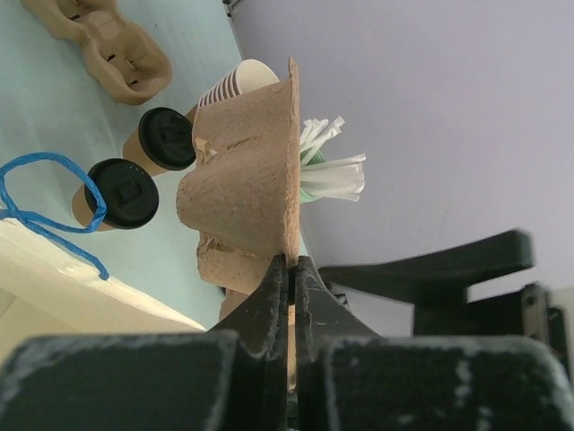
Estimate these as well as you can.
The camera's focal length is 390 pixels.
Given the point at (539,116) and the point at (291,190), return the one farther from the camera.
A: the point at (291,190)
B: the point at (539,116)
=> B: the point at (539,116)
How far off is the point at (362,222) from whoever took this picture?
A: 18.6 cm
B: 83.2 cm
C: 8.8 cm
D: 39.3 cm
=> B: 83.2 cm
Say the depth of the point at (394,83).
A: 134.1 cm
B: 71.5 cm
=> B: 71.5 cm
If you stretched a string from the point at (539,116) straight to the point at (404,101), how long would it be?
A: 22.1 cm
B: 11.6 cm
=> A: 22.1 cm
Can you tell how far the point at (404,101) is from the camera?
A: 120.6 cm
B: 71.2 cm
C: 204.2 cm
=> B: 71.2 cm
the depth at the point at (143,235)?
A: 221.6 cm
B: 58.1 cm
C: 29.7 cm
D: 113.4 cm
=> B: 58.1 cm
